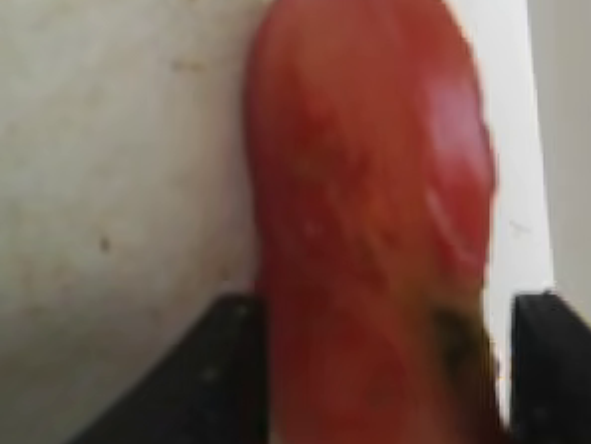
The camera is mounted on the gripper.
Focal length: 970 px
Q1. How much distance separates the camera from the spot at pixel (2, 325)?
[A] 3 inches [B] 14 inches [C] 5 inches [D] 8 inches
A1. [C] 5 inches

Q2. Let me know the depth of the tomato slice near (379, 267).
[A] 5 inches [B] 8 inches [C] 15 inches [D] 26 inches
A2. [A] 5 inches

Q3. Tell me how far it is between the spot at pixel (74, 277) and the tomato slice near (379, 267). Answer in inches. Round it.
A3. 2 inches

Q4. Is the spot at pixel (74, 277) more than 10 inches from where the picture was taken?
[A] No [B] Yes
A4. [A] No

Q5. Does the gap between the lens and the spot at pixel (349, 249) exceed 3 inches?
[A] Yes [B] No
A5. [A] Yes

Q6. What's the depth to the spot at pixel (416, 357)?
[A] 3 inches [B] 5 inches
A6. [B] 5 inches

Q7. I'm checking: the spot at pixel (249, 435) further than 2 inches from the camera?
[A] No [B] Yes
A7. [B] Yes

